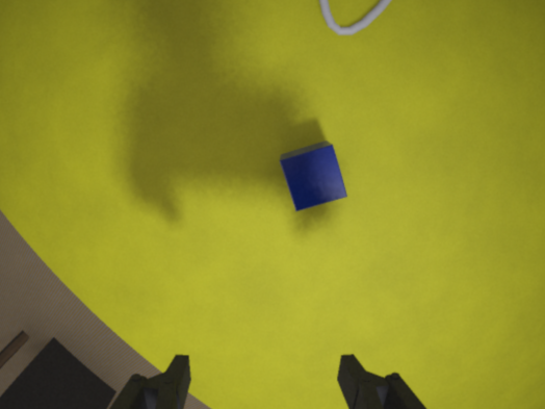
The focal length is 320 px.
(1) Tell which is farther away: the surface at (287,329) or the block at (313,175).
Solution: surface at (287,329)
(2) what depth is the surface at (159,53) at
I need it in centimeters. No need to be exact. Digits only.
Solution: 22
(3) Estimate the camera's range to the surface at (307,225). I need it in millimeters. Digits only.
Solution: 248
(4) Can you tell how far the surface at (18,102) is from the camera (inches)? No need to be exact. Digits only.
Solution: 9
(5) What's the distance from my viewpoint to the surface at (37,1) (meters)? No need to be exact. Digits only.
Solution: 0.20
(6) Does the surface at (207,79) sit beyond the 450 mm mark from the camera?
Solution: No.
